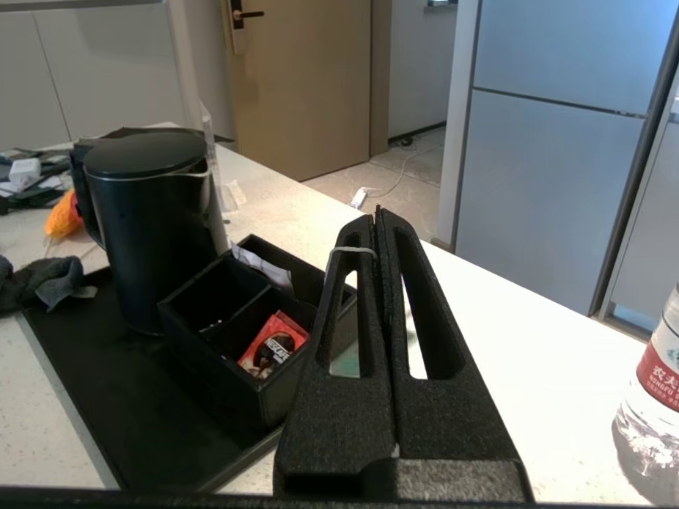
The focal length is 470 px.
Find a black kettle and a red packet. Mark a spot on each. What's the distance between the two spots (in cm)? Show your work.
Black kettle: at (141, 174), depth ~ 42.3 cm
Red packet: at (281, 337), depth ~ 42.2 cm
Offset in the image plane ~ 19.3 cm
Depth offset = 42.3 - 42.2 = 0.1 cm
Distance = sqrt(offset in the image plane**2 + depth offset**2) = sqrt(19.3**2 + 0.1**2) = 19.3 cm
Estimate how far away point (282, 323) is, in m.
0.43
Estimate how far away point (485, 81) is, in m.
1.62
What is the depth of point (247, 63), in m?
2.49
